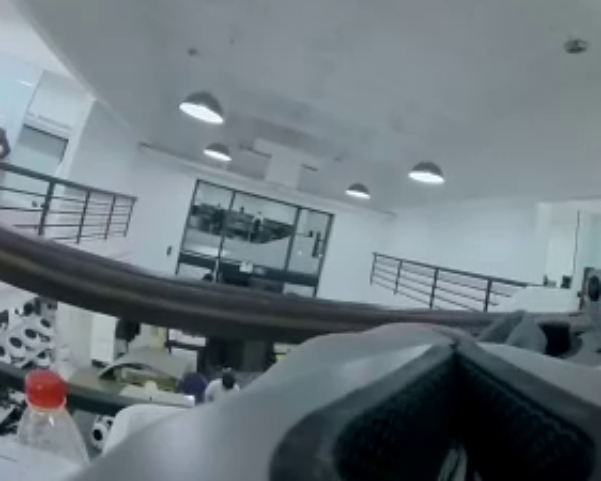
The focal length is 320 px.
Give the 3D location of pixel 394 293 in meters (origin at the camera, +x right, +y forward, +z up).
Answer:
(1.730, 6.106, -1.067)

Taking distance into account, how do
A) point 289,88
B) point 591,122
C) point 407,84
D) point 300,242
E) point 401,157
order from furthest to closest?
point 300,242, point 401,157, point 289,88, point 407,84, point 591,122

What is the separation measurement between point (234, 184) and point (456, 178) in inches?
175.70

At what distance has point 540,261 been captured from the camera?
3660 mm

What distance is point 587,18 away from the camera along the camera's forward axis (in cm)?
158.1

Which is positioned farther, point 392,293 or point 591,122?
point 392,293

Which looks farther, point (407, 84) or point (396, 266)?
point (396, 266)

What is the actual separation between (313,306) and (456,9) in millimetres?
3086

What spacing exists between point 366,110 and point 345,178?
1.877 metres

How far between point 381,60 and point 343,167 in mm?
3059

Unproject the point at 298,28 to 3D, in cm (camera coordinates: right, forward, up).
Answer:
(-18.7, 331.0, 235.0)

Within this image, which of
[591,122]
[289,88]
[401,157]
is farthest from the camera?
[401,157]

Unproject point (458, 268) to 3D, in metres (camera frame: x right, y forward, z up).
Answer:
(2.561, 4.984, -0.548)

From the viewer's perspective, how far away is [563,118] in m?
2.848

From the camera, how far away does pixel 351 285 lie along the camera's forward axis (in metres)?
6.628

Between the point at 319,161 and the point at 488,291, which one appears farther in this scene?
the point at 319,161

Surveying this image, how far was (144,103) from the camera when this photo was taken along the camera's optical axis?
5670 millimetres

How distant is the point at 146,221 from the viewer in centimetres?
690.0

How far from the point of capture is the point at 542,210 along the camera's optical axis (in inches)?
145.92

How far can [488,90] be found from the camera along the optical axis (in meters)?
3.209

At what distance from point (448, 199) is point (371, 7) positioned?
140.53 inches

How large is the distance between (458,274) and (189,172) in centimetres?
571.2

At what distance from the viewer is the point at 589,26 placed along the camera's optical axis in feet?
5.386
